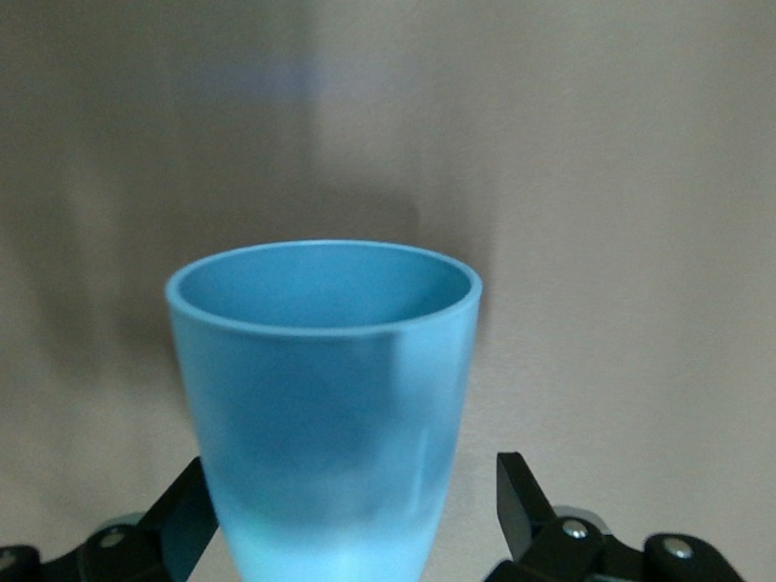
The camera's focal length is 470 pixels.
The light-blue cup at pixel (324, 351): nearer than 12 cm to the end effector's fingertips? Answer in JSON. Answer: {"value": true}
